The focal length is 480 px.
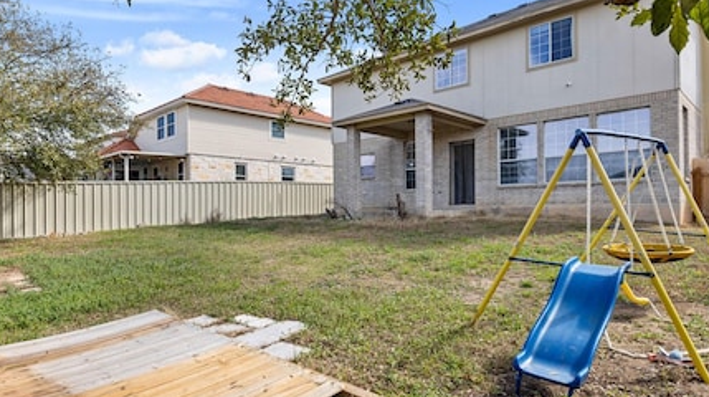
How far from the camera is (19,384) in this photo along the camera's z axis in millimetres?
3175

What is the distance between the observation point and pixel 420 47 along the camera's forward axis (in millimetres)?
4873

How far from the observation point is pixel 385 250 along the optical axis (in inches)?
365

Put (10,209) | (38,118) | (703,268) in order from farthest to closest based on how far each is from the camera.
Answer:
(10,209) → (38,118) → (703,268)

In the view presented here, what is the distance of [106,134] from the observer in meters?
12.7

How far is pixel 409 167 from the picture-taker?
16.8 meters

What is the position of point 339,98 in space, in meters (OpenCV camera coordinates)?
(-0.62, -3.81, 18.39)

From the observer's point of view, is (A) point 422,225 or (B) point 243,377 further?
(A) point 422,225

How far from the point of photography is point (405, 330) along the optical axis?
4584mm

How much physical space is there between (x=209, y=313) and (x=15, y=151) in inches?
358

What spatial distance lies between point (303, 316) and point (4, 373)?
2668 mm

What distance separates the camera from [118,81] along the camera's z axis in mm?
12628

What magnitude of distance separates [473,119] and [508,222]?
3354mm

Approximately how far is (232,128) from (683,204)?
1841 centimetres

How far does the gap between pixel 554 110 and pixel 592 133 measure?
9616 millimetres

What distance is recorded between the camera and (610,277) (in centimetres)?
371

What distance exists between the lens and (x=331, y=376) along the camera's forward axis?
3.52 metres

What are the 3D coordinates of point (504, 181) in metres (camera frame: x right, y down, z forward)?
(4.40, -0.49, 14.44)

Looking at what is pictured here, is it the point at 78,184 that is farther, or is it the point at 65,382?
the point at 78,184

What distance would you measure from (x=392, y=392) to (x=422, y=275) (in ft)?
12.8

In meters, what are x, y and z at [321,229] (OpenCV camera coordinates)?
(-0.98, 0.88, 13.54)

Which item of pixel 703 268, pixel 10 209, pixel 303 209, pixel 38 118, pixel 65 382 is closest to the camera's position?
pixel 65 382

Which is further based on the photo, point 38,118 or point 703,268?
point 38,118
